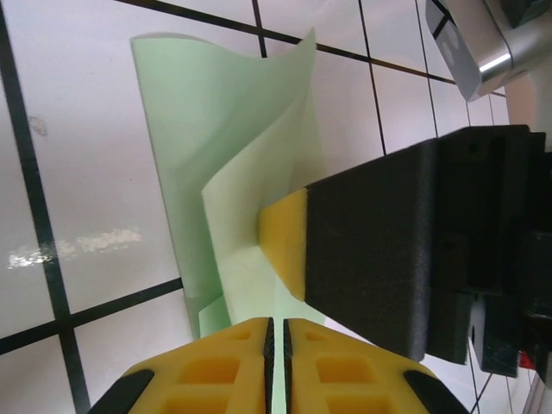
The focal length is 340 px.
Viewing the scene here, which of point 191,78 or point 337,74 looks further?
point 337,74

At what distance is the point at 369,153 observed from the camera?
21.8 centimetres

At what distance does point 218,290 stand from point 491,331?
9.1 centimetres

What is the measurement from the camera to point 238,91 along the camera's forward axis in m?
0.147

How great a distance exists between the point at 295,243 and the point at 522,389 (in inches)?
19.65

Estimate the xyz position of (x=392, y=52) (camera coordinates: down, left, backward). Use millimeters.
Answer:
(-118, -89, -254)

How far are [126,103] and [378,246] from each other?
3.63 inches

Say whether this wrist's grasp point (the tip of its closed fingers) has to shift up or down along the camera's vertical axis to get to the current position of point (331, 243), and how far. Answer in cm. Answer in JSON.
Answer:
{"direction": "up", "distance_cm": 2.4}

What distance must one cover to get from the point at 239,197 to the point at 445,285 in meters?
0.083

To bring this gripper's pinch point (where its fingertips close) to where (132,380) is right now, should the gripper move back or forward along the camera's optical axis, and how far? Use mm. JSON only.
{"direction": "back", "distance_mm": 33}

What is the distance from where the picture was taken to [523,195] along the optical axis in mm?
84

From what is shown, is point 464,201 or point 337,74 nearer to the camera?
point 464,201

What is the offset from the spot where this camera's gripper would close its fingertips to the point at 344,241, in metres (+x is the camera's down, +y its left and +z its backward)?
(-0.025, -0.019, -0.004)

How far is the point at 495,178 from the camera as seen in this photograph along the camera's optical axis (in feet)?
0.285

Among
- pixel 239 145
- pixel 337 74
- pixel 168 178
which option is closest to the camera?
pixel 168 178

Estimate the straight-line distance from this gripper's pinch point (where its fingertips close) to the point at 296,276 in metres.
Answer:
0.020

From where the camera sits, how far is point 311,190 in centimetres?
10.2

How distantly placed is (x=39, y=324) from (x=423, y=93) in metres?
0.301

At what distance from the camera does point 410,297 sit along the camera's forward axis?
91 millimetres

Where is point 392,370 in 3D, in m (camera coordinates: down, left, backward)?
(0.031, -0.022, -0.064)

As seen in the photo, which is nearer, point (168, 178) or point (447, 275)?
point (447, 275)

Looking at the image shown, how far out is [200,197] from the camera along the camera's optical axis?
0.130 metres

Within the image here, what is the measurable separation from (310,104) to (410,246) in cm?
11.3

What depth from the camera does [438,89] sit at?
31.4 cm

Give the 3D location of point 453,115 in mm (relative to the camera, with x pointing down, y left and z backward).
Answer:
(-93, -178, -336)

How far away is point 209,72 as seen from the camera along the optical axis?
0.449 feet

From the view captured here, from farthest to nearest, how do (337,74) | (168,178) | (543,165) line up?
(337,74) → (168,178) → (543,165)
